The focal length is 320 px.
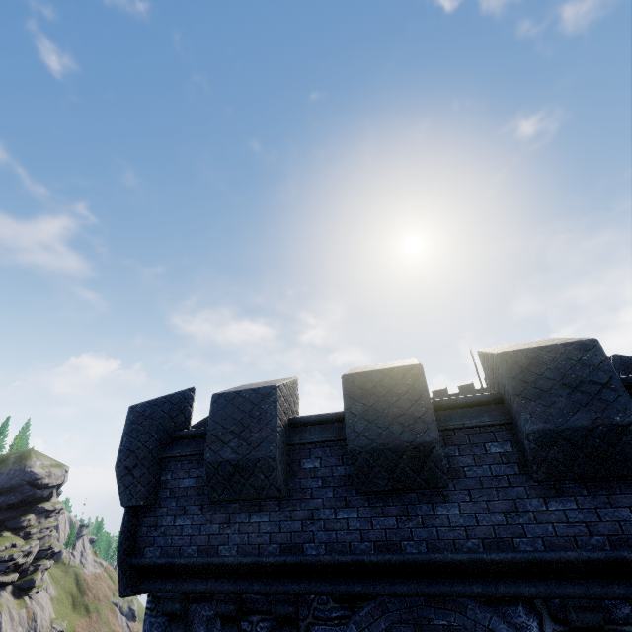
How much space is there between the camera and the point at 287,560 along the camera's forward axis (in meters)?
4.85

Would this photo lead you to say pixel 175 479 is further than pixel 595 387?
Yes

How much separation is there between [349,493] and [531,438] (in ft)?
9.16

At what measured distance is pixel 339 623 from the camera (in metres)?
4.75

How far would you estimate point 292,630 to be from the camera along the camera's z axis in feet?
15.7

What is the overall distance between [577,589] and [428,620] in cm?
252

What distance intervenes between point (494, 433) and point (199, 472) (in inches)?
204

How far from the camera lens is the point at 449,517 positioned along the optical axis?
15.0 ft

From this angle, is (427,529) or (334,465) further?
(334,465)

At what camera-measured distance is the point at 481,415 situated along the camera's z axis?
5.01 meters

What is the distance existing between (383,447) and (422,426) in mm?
665

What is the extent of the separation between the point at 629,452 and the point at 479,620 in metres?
3.00

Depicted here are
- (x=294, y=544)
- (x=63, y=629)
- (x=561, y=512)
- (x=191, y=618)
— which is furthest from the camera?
(x=63, y=629)

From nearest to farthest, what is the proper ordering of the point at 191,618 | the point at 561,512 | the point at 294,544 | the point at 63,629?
the point at 561,512, the point at 294,544, the point at 191,618, the point at 63,629

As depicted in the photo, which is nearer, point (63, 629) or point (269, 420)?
point (269, 420)

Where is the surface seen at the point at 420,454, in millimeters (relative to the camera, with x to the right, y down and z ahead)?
(1531, 2039, 4645)

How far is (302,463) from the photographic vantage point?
216 inches

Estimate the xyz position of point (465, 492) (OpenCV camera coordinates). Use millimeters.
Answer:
(2199, 2591, 4645)

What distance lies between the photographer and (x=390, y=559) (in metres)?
4.50

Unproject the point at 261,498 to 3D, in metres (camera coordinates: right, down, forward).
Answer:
(-0.90, 2.99, 5.19)

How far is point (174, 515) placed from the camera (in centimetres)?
572

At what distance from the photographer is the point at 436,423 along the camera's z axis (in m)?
5.11

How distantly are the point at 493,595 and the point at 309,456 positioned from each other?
120 inches
